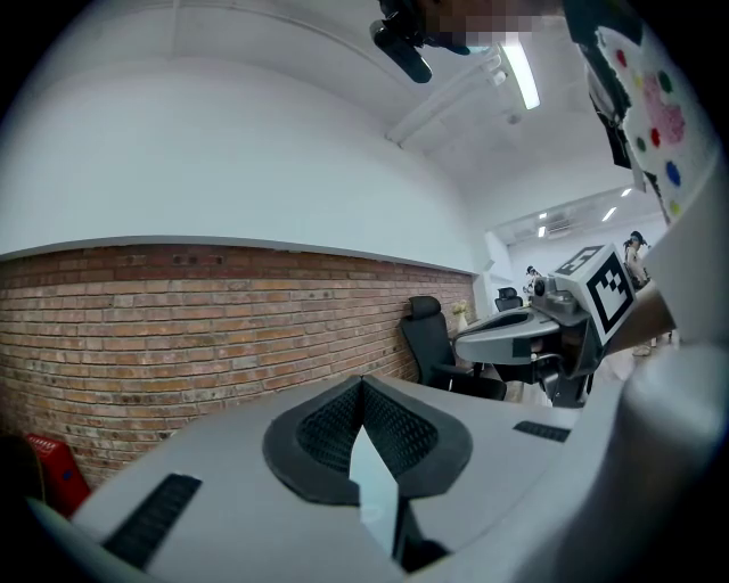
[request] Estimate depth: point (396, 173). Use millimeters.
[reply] about 1374 millimeters
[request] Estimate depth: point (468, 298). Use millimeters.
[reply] about 2312 millimeters
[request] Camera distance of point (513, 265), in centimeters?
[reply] about 409.2 centimeters
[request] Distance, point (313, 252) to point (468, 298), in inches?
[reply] about 92.3 inches
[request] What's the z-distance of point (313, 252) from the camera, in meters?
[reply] about 0.942 meters
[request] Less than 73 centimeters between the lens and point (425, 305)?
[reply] no
